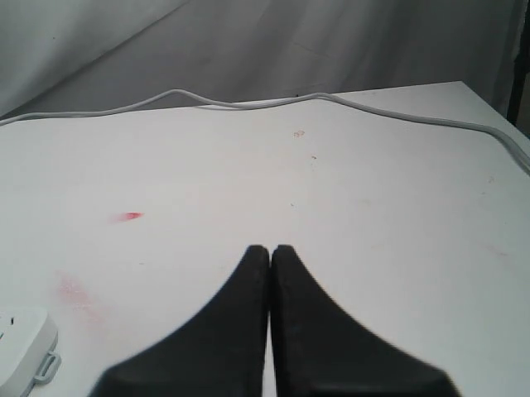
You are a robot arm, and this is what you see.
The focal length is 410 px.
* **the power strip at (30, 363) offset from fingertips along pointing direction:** 12.3 cm
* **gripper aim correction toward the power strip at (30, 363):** 16.1 cm to the left; 14.3 cm down
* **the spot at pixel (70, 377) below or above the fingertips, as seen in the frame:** below
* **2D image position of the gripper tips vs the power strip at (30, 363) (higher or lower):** higher
